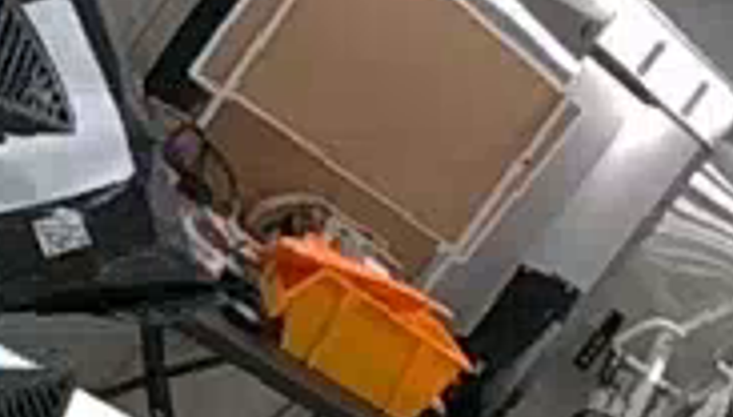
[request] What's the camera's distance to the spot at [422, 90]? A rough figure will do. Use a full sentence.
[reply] The camera sees the spot at [422, 90] at a depth of 3.5 m.
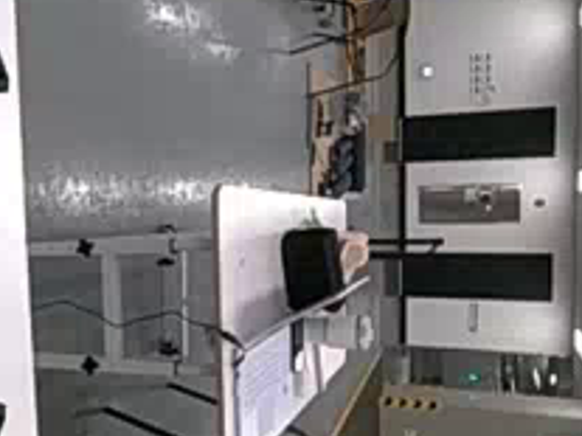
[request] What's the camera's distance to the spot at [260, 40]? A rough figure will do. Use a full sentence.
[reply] The camera sees the spot at [260, 40] at a depth of 3.6 m.
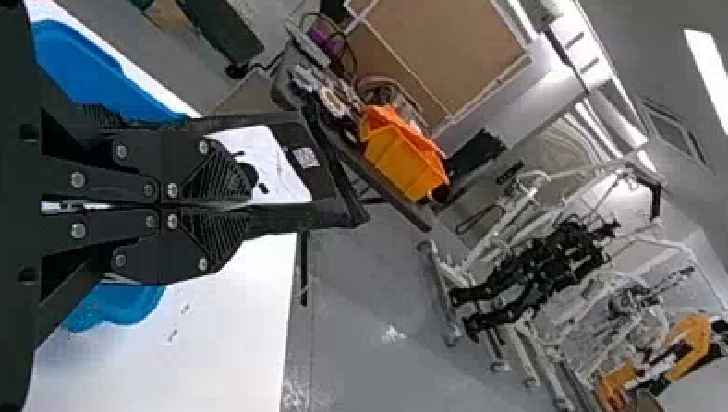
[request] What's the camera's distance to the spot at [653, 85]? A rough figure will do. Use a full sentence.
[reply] The camera sees the spot at [653, 85] at a depth of 3.9 m.
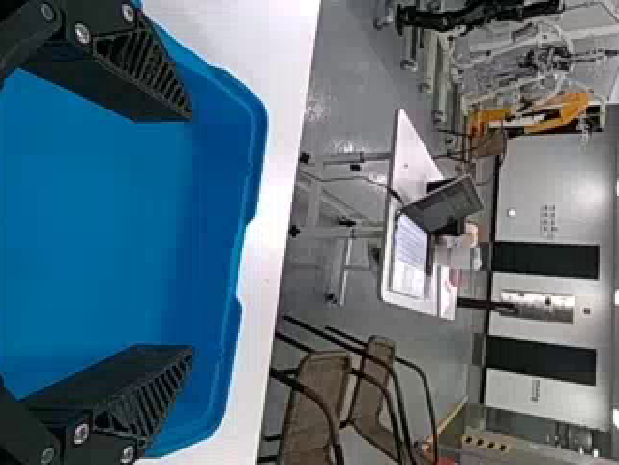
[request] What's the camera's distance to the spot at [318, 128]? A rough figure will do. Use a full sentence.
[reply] The camera sees the spot at [318, 128] at a depth of 2.3 m.
